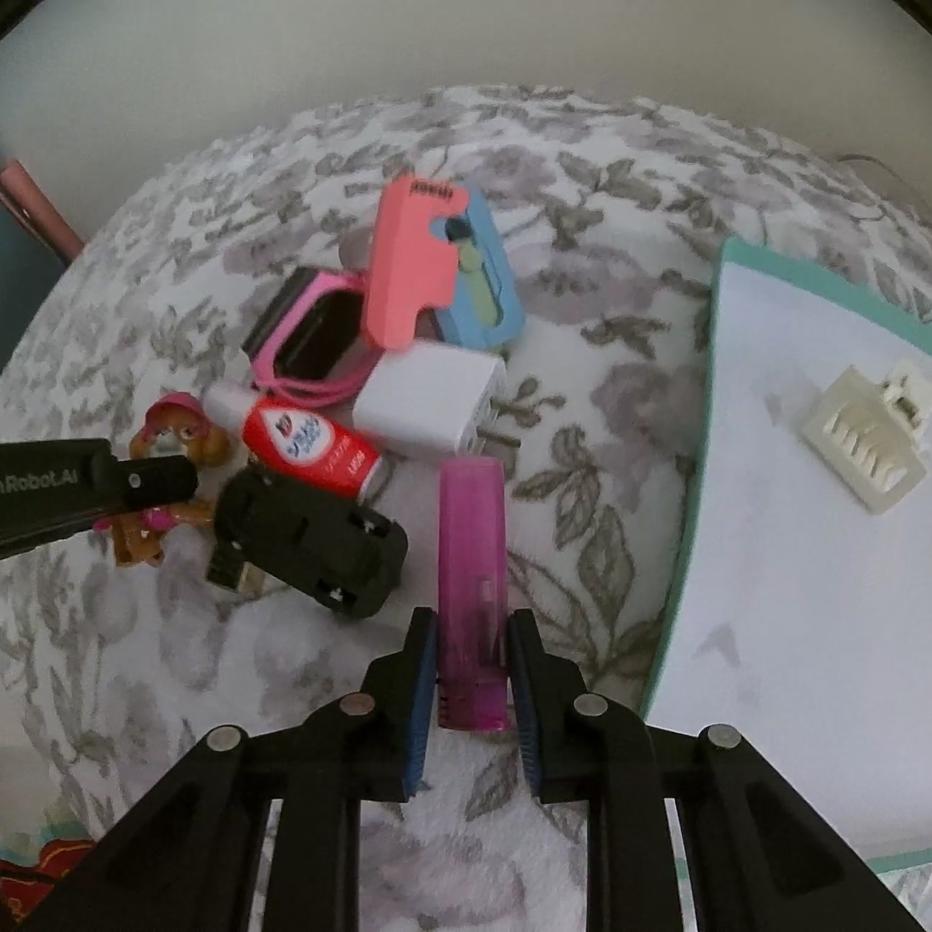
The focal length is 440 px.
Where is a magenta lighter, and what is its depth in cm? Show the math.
Position in the image: (473, 535)
Endpoints: (438, 594), (505, 593)
Size in the image = √((505 - 438)² + (594 - 593)²) = 67 px
Physical size ≈ 1.8 cm
Distance from the camera = focal length × physical size / size in the image = 440 × 1.8 / 67 = 11.8 cm
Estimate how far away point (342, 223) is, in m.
0.233
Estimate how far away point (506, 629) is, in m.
0.112
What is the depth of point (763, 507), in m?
0.134
